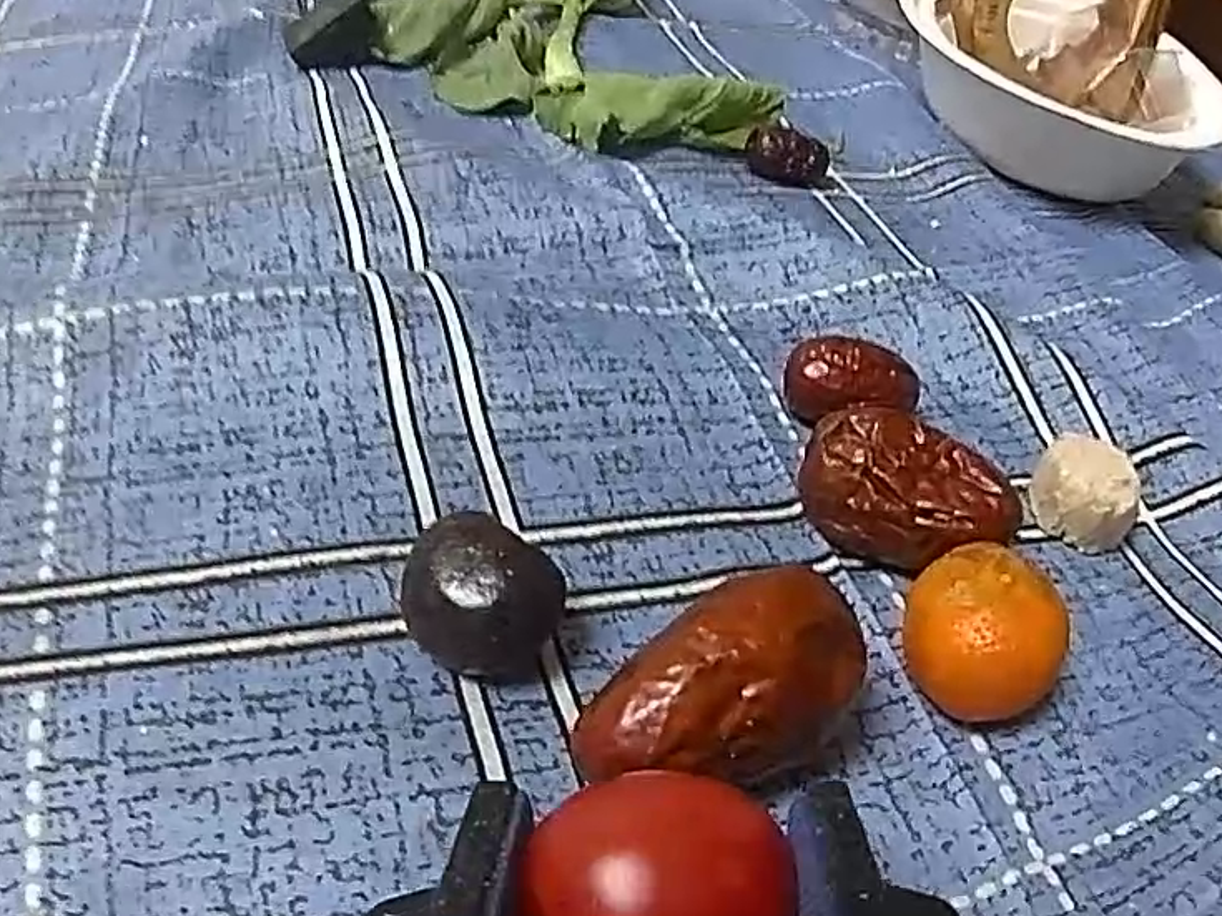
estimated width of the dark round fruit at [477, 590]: 25 mm
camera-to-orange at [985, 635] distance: 162 mm
